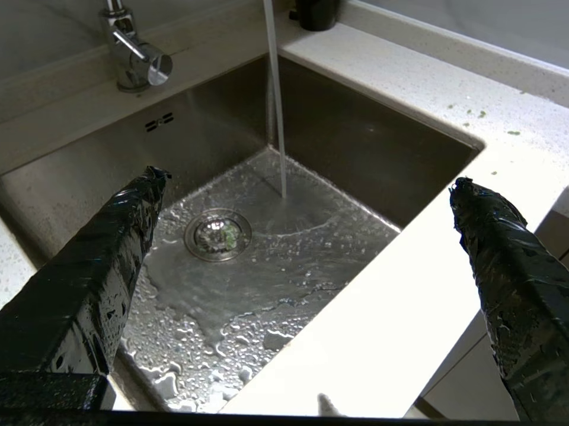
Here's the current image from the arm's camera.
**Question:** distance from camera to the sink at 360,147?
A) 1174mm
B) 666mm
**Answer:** B) 666mm

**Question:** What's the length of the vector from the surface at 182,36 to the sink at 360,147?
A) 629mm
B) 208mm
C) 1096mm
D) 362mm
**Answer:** D) 362mm

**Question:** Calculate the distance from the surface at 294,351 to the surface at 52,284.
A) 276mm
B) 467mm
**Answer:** A) 276mm

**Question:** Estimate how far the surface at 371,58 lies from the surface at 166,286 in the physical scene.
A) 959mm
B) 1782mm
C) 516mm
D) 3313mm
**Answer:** C) 516mm

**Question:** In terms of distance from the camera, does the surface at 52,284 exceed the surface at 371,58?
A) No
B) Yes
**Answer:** A) No

